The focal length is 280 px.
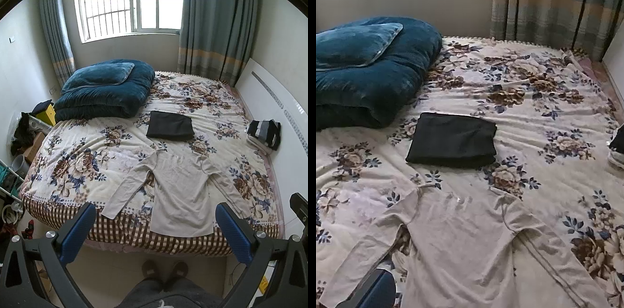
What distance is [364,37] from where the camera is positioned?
1.204m

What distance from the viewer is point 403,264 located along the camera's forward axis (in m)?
0.718

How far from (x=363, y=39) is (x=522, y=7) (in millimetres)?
1041

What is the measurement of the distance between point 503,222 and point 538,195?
0.159 meters

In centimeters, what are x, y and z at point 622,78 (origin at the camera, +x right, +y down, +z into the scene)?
(84.8, -46.5, 138.5)

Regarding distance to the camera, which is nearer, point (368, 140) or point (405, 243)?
point (405, 243)

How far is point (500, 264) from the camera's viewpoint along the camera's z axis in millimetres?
710

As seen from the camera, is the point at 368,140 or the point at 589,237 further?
the point at 368,140

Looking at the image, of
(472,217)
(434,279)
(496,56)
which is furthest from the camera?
(496,56)

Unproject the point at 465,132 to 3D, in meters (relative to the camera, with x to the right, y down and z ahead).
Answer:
(-0.019, -0.080, 1.050)

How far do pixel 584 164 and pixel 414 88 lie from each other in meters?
0.794

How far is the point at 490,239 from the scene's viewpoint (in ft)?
2.544

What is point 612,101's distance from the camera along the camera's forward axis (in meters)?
1.284

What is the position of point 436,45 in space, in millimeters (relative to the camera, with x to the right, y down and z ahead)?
(-197, -605, 1464)

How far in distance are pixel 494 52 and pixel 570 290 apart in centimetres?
133.7

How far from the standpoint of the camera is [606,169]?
94.7 cm

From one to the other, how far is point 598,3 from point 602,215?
145.1 cm

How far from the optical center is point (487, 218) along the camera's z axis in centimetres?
82.9

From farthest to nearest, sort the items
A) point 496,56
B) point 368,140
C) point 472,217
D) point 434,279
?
point 496,56, point 368,140, point 472,217, point 434,279

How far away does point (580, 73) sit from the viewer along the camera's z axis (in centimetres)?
143.0

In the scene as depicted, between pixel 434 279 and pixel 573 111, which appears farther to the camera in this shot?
pixel 573 111

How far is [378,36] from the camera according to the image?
1.217 m

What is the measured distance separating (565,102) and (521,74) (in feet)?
0.962
